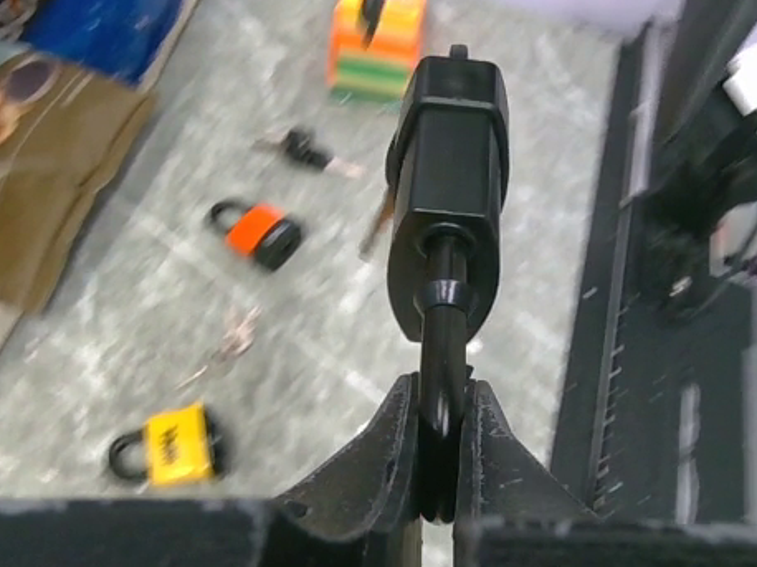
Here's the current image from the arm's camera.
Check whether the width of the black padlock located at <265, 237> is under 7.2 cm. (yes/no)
Yes.

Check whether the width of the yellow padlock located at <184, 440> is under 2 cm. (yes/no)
No.

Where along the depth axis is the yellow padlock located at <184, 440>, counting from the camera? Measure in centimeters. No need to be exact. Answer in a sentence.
The camera sees the yellow padlock located at <184, 440> at a depth of 40 cm.

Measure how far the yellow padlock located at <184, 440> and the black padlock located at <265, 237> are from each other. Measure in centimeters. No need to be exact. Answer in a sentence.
The vector from the yellow padlock located at <184, 440> to the black padlock located at <265, 237> has a length of 16 cm.

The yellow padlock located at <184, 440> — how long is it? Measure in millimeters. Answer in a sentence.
Measured along its longest side, the yellow padlock located at <184, 440> is about 71 mm.

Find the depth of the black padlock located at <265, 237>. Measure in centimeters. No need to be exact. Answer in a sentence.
Seen from the camera, the black padlock located at <265, 237> lies at a depth of 48 cm.

